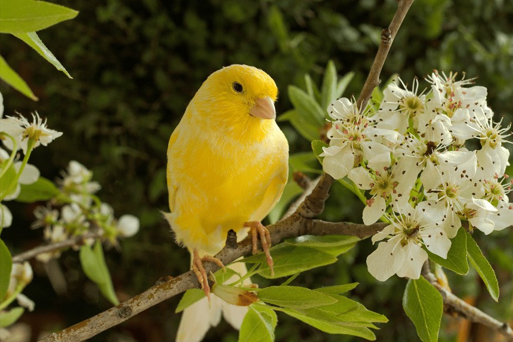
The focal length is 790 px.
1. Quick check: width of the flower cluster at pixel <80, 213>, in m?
It measures about 0.07 metres.
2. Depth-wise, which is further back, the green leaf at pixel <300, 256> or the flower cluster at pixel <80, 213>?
The flower cluster is farther.
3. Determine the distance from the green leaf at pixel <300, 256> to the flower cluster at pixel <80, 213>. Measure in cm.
About 20 centimetres.
